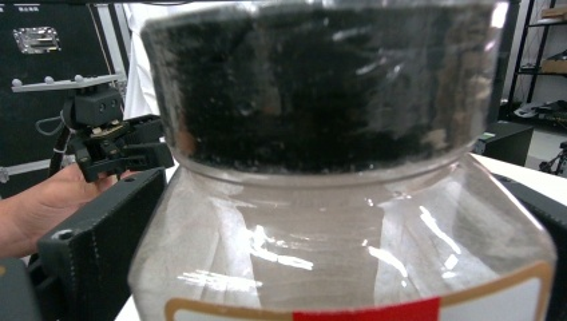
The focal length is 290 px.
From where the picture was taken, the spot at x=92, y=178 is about 0.24m away.
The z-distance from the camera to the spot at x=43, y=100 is 1.44m.
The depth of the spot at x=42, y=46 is 1.37m.
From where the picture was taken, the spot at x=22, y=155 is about 1.47m away.
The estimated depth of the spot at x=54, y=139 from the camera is 1.50m.
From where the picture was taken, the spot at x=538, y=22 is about 2.32m away.
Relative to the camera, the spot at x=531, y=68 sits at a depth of 2.44m.
